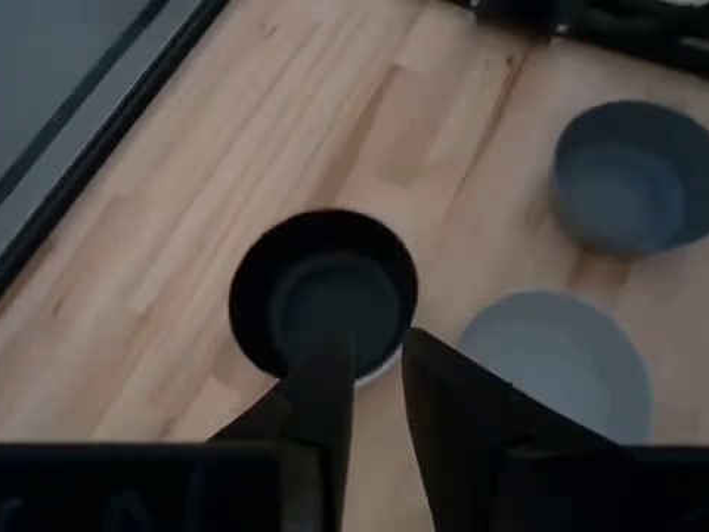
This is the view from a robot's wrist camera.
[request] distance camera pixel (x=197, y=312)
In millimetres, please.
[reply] 485 mm
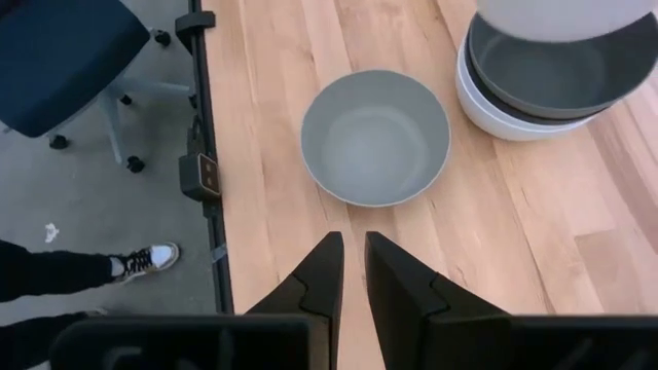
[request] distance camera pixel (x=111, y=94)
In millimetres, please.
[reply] 1366 mm
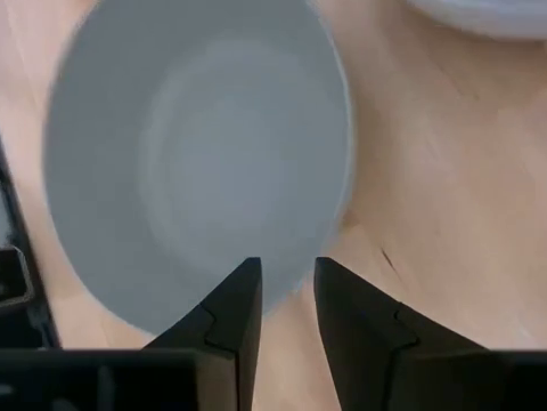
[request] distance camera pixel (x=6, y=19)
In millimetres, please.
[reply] 293 mm
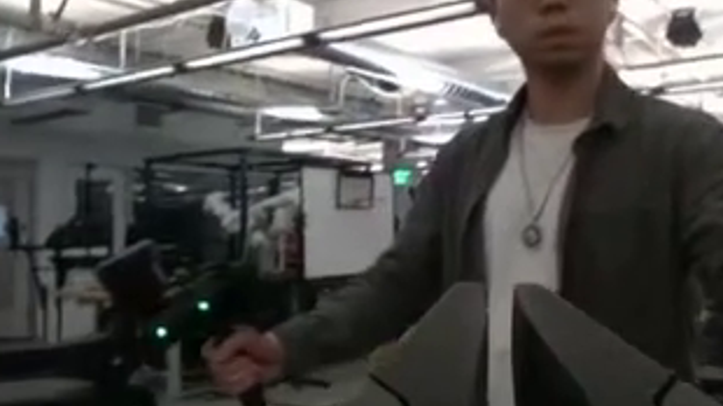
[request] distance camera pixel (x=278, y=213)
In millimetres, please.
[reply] 5529 mm
